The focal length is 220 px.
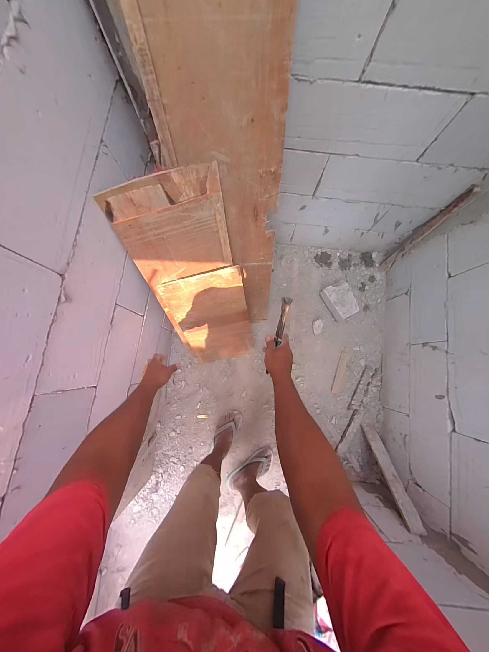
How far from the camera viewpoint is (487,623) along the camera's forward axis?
556 mm

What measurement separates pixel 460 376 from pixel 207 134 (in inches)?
44.78

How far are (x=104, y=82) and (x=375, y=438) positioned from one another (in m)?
1.623

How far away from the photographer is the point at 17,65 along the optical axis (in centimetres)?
35.2

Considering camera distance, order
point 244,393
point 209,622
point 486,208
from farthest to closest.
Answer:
point 244,393 > point 486,208 > point 209,622

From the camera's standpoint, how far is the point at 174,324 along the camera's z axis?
99.1 cm

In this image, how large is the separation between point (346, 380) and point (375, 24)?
1.265 meters

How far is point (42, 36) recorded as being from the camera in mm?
382

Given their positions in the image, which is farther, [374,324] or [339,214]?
[374,324]

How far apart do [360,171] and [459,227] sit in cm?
48.1

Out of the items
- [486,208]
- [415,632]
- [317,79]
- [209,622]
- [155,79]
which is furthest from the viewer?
[486,208]

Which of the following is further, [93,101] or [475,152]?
[475,152]

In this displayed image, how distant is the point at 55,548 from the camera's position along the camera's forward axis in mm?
205

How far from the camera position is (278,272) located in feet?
4.394

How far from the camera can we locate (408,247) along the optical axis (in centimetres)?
116.0

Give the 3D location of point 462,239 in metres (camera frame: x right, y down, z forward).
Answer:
(0.879, -0.350, 0.901)

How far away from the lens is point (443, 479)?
839 mm

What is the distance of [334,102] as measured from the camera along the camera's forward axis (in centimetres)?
64.4

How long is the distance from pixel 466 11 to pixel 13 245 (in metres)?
1.011

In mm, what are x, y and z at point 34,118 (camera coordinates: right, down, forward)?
(-363, -358, 385)

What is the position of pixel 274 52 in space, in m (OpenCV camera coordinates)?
(0.064, -0.581, 0.475)

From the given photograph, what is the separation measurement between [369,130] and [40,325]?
1.045 meters
